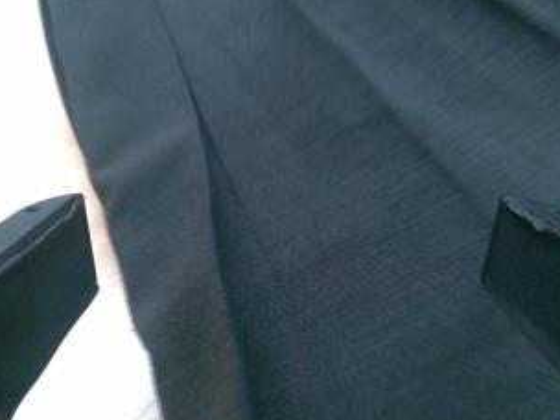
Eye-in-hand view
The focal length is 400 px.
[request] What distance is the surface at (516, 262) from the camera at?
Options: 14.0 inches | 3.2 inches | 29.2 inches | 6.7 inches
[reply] 3.2 inches
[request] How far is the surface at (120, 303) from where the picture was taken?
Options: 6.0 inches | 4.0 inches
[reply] 6.0 inches
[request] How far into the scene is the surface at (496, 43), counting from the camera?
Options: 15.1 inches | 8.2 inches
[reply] 8.2 inches
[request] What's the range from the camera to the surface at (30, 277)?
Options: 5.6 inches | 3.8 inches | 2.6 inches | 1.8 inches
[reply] 2.6 inches
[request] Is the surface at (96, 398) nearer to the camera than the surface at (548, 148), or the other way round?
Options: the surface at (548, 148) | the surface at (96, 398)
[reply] the surface at (96, 398)
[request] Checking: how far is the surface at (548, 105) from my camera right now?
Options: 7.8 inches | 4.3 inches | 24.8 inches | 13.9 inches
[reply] 7.8 inches
